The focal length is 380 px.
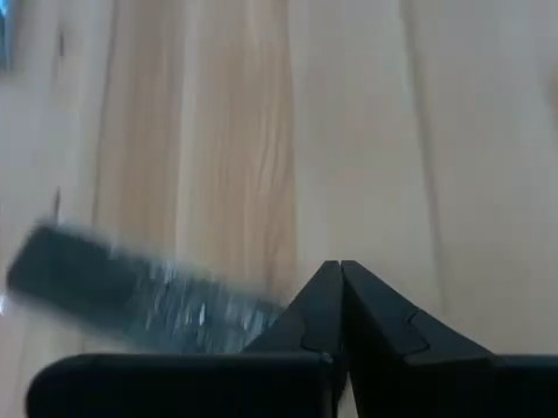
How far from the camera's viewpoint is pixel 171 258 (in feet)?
0.43

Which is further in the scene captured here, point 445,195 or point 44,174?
point 44,174

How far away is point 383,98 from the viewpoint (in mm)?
127

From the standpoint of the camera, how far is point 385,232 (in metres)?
0.12

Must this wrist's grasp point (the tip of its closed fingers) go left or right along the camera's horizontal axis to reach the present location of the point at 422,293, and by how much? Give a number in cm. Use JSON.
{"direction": "right", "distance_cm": 2.4}

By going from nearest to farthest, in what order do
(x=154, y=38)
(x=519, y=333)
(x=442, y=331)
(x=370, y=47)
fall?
(x=442, y=331) → (x=519, y=333) → (x=370, y=47) → (x=154, y=38)

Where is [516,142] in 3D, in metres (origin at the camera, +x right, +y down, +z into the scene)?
(0.075, -0.021, 0.113)

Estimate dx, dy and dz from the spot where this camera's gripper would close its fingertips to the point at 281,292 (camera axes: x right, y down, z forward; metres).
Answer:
(-0.018, 0.006, 0.011)

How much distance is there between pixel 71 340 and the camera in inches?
5.23

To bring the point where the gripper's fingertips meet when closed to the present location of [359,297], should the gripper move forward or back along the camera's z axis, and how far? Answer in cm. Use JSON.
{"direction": "back", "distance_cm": 2.9}

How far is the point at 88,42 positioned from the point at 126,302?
0.367 feet

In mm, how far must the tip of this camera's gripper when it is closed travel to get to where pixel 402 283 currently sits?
19

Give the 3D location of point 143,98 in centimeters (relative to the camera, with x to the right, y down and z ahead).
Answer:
(-5.2, -4.3, 15.2)

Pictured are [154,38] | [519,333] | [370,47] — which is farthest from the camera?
[154,38]

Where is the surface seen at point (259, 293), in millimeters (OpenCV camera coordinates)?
(-6, 27, 121)

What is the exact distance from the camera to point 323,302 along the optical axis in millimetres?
76

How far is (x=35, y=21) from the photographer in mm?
177

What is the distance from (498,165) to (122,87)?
0.14 m

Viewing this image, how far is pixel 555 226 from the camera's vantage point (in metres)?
0.10

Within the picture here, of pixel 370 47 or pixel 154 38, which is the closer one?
pixel 370 47

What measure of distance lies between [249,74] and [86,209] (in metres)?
0.08

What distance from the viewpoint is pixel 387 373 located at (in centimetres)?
6.2

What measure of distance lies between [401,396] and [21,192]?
15.8cm

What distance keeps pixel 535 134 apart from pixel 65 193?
0.17 m

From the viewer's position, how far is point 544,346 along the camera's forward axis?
3.86 inches

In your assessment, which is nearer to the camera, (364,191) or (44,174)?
(364,191)

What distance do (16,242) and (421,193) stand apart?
0.485ft
